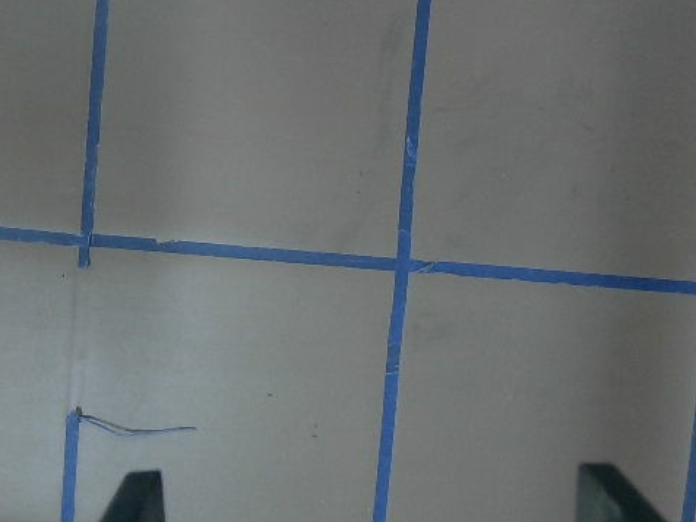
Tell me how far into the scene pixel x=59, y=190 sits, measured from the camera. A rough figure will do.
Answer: 20 inches
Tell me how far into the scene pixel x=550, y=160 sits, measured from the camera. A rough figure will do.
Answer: 20 inches
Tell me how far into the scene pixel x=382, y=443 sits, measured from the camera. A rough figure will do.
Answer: 21 inches
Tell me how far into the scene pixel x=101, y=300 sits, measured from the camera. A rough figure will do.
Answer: 21 inches
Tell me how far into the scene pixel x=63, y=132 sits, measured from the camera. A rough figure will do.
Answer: 20 inches
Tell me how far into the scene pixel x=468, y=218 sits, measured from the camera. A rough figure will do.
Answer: 21 inches
